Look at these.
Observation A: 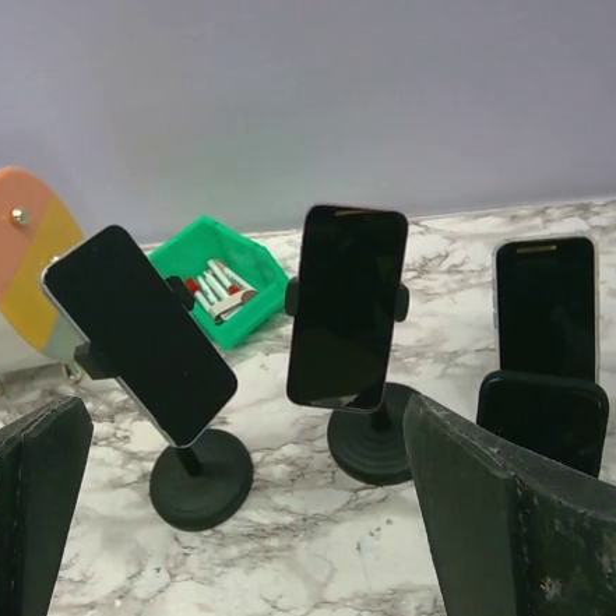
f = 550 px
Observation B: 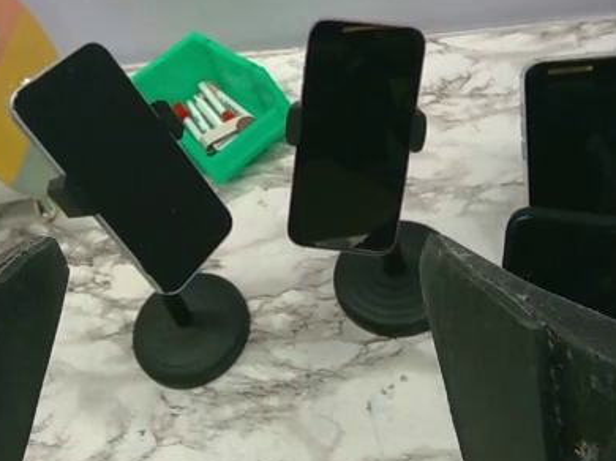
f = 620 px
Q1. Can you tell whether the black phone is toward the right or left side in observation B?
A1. Right

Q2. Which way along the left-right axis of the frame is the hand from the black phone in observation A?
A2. Left

